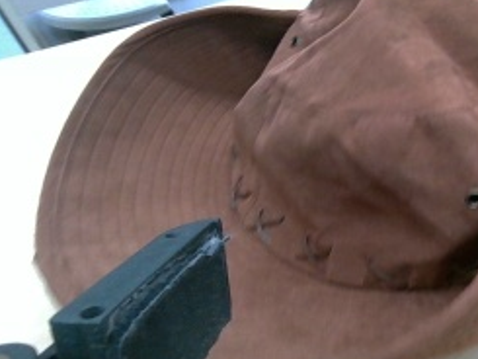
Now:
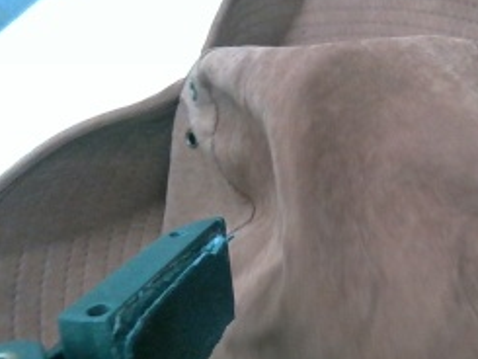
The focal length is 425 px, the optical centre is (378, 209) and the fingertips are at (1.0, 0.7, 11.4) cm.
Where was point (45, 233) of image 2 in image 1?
[175, 72]
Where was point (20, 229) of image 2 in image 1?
[164, 61]
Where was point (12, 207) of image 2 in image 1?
[168, 44]
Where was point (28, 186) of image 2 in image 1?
[180, 36]
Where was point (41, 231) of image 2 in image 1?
[174, 70]
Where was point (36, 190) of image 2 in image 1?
[183, 42]
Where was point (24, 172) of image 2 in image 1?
[181, 26]
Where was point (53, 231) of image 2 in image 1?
[180, 74]
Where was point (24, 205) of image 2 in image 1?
[174, 48]
